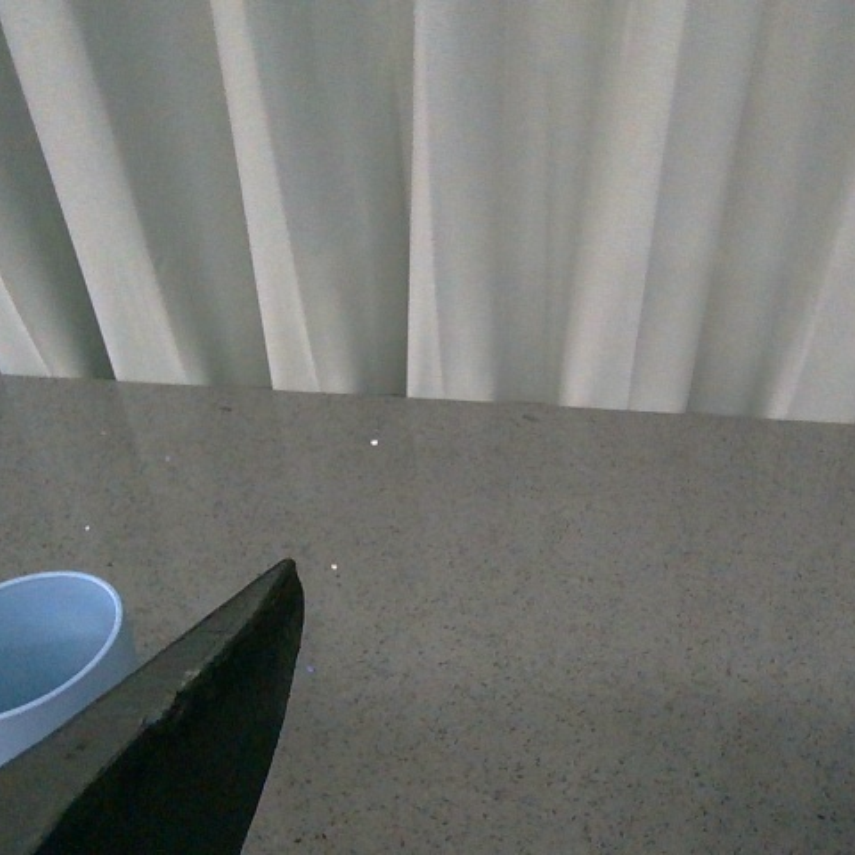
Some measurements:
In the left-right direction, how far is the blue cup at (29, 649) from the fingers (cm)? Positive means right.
-24.6
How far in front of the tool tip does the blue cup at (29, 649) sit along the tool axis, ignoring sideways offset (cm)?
16.3
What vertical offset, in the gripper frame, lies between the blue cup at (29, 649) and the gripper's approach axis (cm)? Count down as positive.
+18.6
